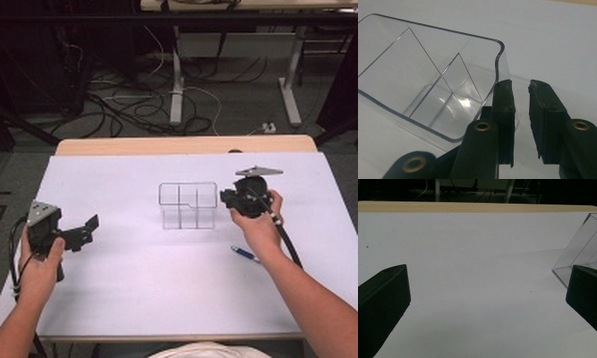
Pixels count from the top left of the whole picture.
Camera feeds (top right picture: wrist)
- Which is further into the scene, pixel (547, 176) or pixel (449, 16)? Format: JSON
- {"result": "pixel (449, 16)"}
- Let me know the depth of pixel (526, 83). Report lengths in inches. Format: JSON
- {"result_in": 8.3}
- Give the depth of pixel (368, 36) relative to the camera. Report lengths in inches. Format: JSON
- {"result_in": 6.9}
- How far is pixel (565, 165) from me, looking through this camera? Report lengths in inches. Format: JSON
- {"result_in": 2.6}
